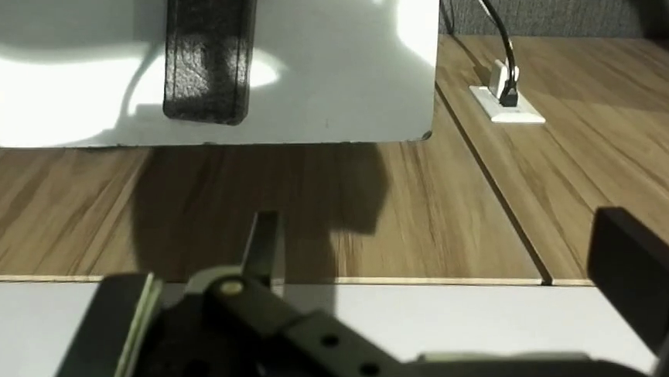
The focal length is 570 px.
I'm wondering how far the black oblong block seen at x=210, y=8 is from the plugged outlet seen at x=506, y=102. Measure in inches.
26.0
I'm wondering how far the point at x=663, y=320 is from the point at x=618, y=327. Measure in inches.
15.9
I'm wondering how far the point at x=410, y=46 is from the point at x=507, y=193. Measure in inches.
14.1
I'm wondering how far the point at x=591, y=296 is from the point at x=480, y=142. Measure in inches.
12.5
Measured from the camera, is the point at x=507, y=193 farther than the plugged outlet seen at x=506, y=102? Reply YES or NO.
NO.
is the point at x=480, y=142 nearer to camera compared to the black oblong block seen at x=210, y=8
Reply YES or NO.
NO.
